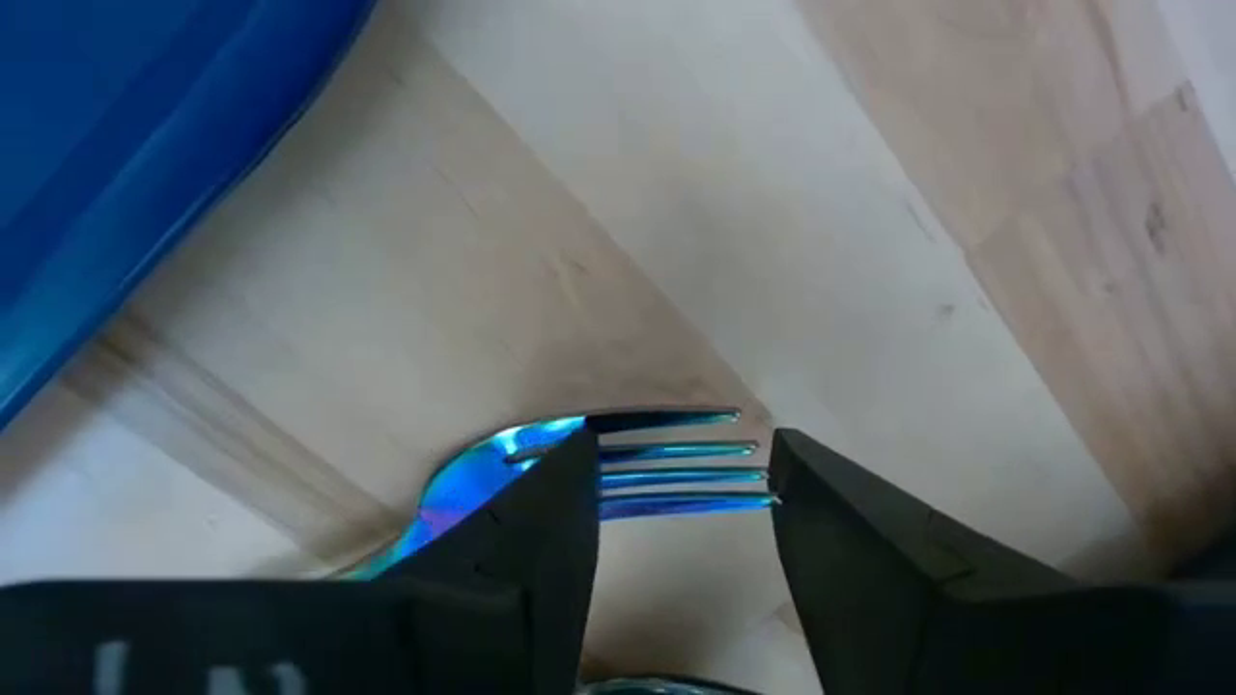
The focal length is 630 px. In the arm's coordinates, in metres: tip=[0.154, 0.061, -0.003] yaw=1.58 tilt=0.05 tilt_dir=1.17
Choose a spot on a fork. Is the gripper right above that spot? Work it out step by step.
Fork: pixel (450, 495)
Where the gripper would land: (675, 431)
Offset right in the picture ≈ -0.042 m
Offset up in the picture ≈ -0.012 m
Picture right, in the arm's axes = (cos(yaw), sin(yaw)) = (cos(1.58), sin(1.58)) = (-0.009, 1.000)
Picture up, in the arm's axes = (-sin(yaw), cos(yaw)) = (-1.000, -0.009)
Move = offset right · picture right + offset up · picture up = -0.042 · (-0.009, 1.000) + (-0.012) · (-1.000, -0.009) = (0.012, -0.042) m
New position = tip + move = (0.154, 0.061) + (0.012, -0.042) = (0.166, 0.019) m
Distance to move = √(0.012² + (-0.042)²) = 0.044 m
Lined up (within 0.02 m)? 0.044 ≥ 0.02, so no
